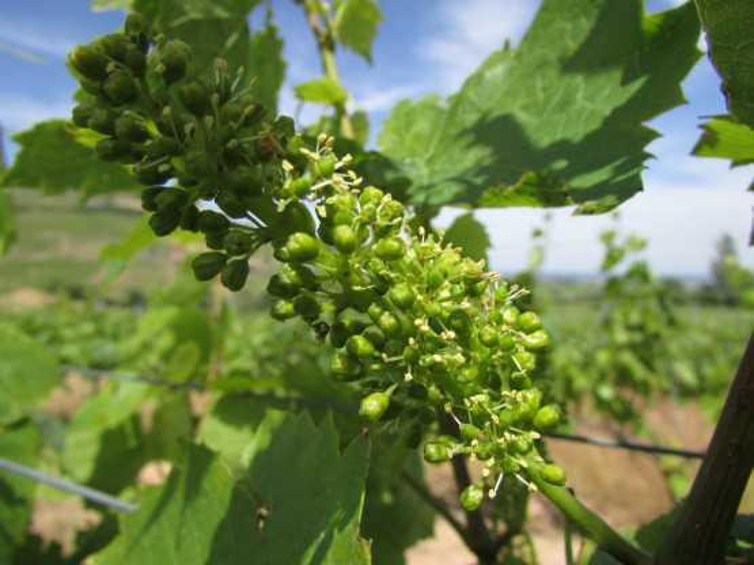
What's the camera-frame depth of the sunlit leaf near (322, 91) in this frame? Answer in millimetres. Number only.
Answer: 377
